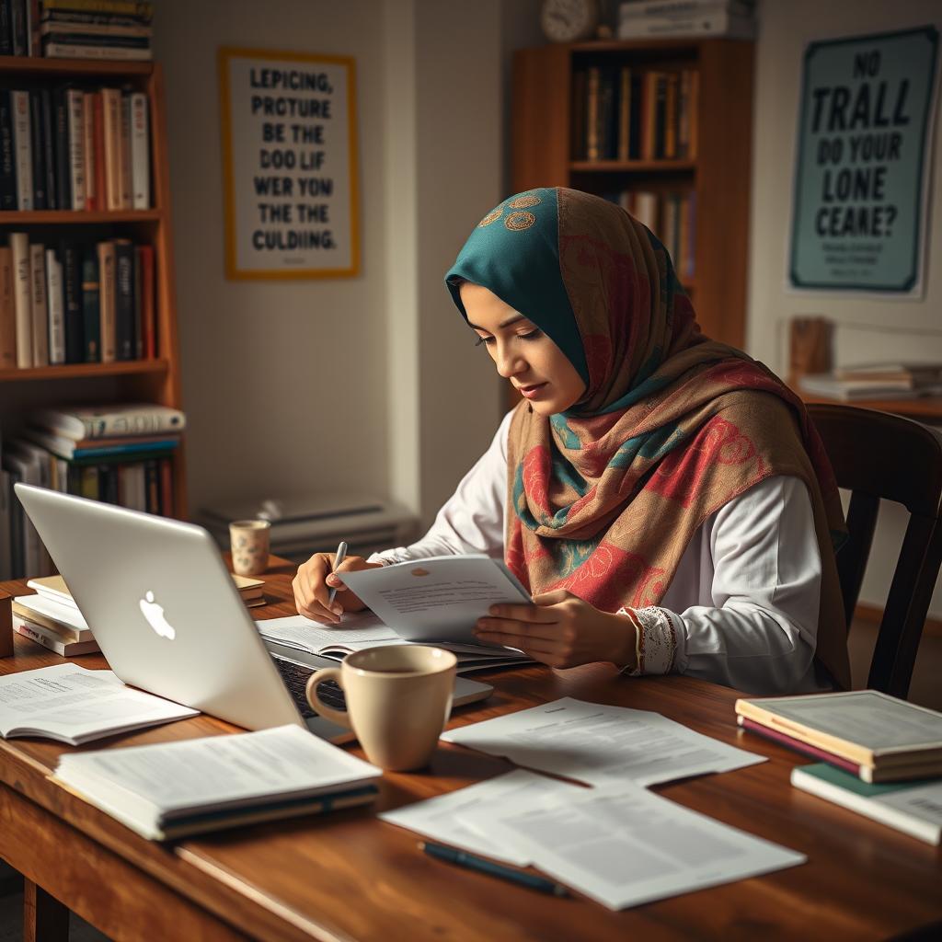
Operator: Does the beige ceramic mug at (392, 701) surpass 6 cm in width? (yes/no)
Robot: Yes.
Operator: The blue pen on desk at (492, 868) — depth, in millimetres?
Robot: 1346
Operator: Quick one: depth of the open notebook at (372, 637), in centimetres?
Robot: 186.9
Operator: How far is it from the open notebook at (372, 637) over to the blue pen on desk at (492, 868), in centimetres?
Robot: 54.8
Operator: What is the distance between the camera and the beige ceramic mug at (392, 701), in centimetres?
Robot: 148.7
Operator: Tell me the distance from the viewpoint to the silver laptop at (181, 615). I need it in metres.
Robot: 1.599
